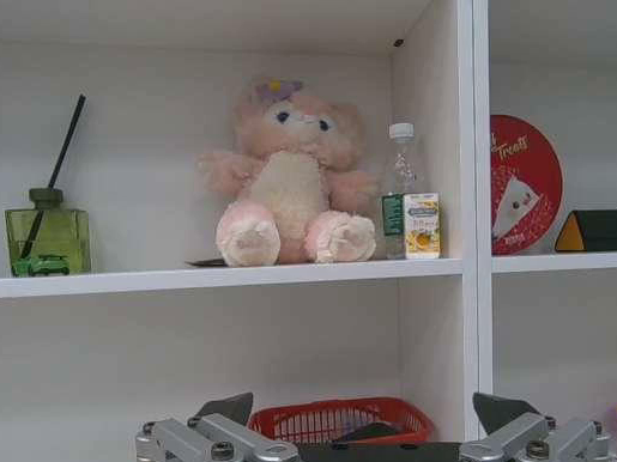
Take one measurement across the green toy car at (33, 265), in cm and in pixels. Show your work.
Actual size ≈ 5.4 cm
Opposite edges: (13, 265), (67, 265)
Size in pixels = 67 - 13 = 54 px
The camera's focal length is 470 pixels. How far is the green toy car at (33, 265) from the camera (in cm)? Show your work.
Depth = focal length · actual size / size in pixels = 470 · 5.4 / 54 = 47.0 cm
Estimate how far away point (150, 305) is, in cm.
70.8
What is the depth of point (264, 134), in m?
0.644
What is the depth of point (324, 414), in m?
0.767
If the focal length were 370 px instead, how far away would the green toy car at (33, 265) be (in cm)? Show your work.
Depth = focal length · actual size / size in pixels = 370 · 5.4 / 54 = 37.0 cm
